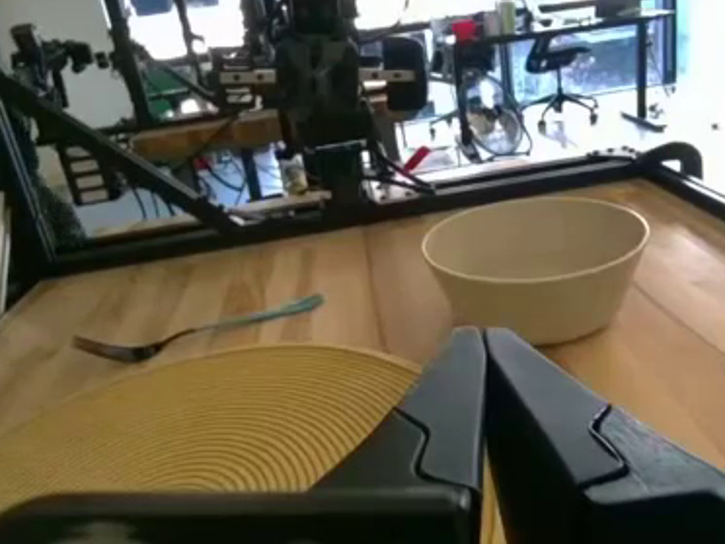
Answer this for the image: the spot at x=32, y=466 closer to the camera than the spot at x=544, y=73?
yep
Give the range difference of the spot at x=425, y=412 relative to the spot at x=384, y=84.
about -20.1 inches
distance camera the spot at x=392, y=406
about 16.0 inches
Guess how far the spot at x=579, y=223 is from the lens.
about 20.5 inches
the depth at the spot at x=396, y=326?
about 20.1 inches
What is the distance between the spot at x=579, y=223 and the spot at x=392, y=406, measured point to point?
about 9.3 inches
